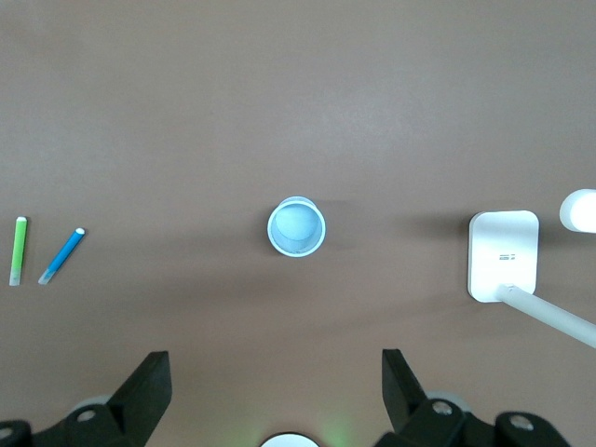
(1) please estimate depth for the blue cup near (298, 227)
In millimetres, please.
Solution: About 654 mm.
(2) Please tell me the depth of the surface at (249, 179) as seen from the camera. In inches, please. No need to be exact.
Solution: About 26 in.
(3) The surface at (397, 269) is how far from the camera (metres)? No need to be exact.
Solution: About 0.67 m.
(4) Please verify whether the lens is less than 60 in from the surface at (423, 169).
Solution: Yep.
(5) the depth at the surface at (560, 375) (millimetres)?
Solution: About 702 mm.
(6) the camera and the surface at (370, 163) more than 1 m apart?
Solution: Nope.
